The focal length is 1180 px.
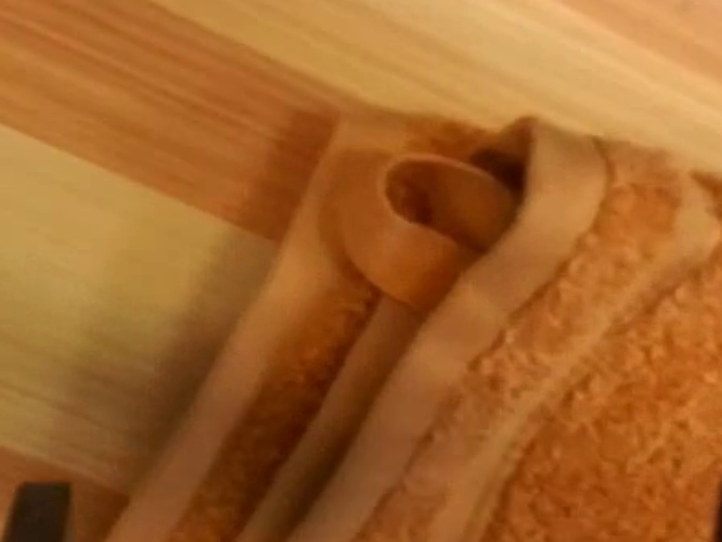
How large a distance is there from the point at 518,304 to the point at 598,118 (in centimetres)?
3.8

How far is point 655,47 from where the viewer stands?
228 mm

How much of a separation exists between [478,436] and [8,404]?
92 mm

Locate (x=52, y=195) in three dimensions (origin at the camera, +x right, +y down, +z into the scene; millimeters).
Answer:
(-58, -14, 220)

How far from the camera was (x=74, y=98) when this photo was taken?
0.216m

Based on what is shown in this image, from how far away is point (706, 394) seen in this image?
0.238 meters

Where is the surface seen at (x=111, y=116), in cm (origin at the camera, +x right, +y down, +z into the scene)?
(-4.6, -2.9, 21.8)

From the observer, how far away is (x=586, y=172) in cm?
22.2

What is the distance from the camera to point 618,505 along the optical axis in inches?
9.57

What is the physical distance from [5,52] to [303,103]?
0.181 feet

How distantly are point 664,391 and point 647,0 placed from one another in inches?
2.86

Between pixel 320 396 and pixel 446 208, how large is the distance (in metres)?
0.043

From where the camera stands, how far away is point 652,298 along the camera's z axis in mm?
228

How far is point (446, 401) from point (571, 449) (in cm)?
3.1

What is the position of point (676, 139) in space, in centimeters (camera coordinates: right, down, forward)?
(5.8, -2.4, 23.3)

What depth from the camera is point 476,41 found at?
224 mm

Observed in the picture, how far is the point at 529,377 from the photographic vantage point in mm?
225

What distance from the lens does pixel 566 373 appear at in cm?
22.9
